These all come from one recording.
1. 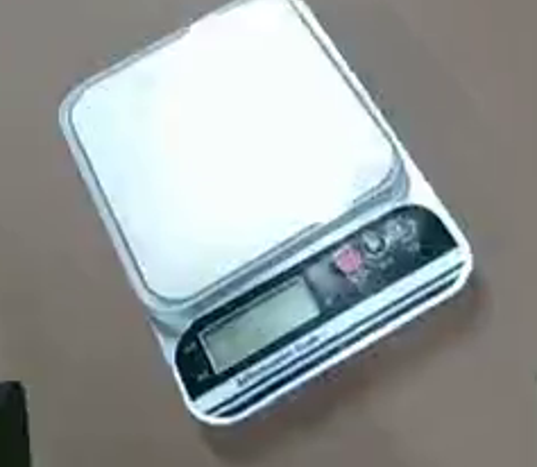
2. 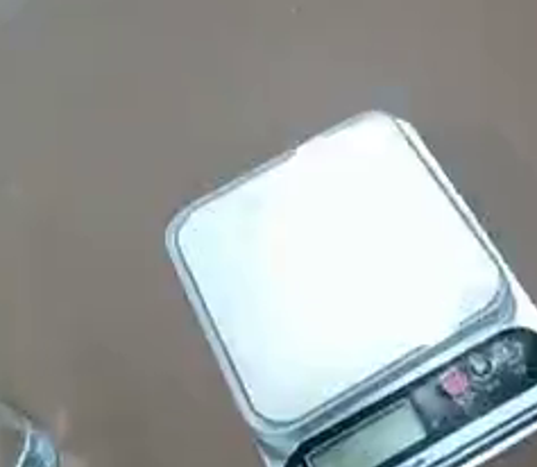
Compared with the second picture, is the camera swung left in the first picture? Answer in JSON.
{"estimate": "no"}
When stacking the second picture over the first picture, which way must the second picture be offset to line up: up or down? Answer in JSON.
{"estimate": "up"}
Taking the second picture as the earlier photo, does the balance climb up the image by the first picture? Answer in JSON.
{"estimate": "yes"}
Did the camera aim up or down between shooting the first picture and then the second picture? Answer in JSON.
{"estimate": "up"}
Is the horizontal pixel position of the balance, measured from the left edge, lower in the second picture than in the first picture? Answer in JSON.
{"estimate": "no"}
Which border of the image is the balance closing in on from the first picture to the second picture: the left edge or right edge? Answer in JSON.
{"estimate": "right edge"}
